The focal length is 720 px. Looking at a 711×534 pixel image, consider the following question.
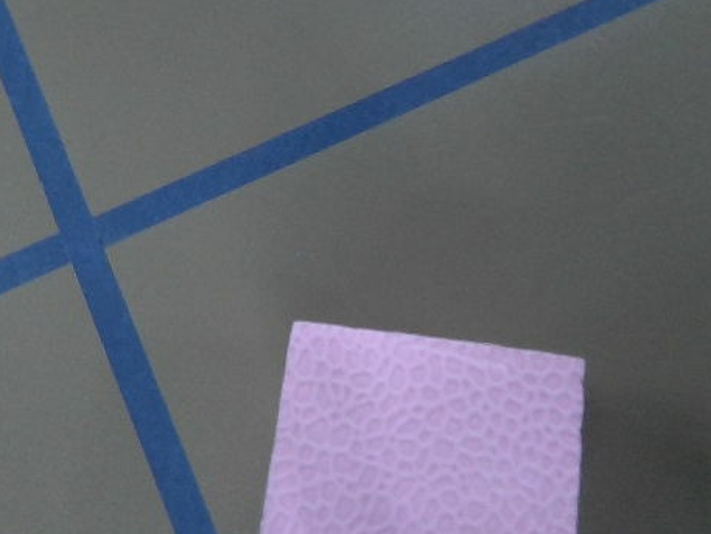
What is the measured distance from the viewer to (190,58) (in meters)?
0.221

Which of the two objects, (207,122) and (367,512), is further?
(207,122)

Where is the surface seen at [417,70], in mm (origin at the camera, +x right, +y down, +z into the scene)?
(19, -60, 218)

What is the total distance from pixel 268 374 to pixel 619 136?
0.125 m

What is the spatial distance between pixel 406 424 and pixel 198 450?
0.069 meters

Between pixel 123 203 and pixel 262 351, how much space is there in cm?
6.0

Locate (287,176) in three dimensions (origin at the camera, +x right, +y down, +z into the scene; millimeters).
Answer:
(-20, -27, 214)

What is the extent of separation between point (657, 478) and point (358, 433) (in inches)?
3.54

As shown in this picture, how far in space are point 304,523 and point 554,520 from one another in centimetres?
5.4

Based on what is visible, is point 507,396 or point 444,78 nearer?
point 507,396

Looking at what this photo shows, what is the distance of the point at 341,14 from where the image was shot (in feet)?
0.729

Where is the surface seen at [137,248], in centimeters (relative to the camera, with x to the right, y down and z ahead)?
(-6.3, -0.6, 21.2)

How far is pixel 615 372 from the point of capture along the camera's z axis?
20.0cm

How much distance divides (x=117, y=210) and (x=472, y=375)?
4.57 inches

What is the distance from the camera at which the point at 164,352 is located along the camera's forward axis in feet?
0.676

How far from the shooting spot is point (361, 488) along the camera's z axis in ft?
0.523

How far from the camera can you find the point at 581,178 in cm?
21.0

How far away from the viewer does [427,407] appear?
161mm

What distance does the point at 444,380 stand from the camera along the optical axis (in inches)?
6.37

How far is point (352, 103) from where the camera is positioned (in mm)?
217

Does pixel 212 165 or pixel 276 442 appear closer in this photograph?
pixel 276 442
